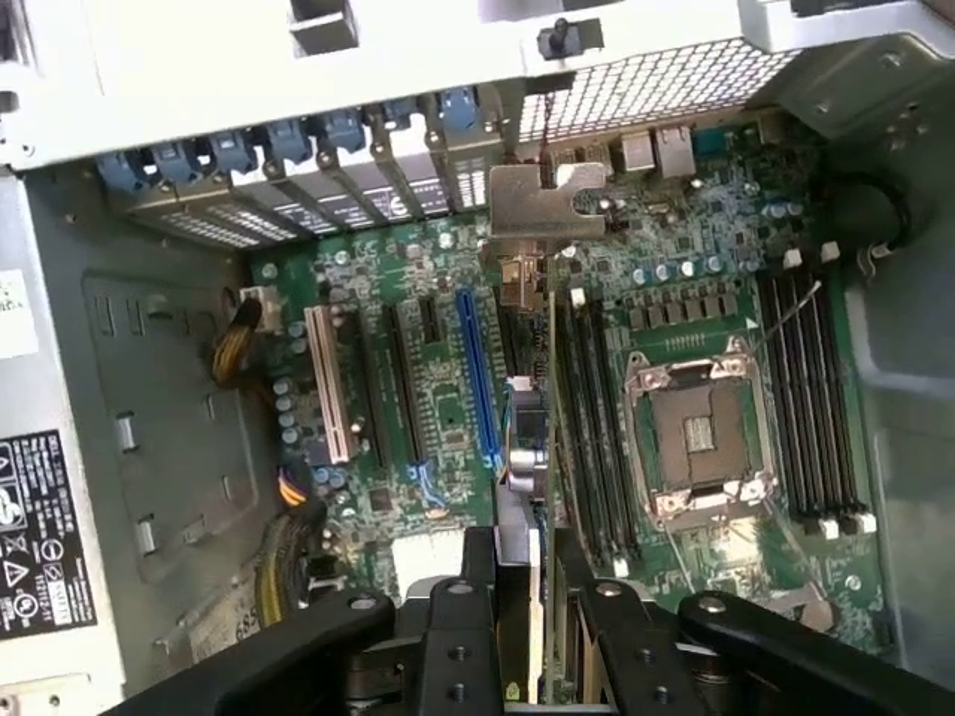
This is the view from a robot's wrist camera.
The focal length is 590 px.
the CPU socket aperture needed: 7.8 cm
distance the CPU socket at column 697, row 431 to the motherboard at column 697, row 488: 3.1 cm
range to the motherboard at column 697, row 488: 32.4 cm
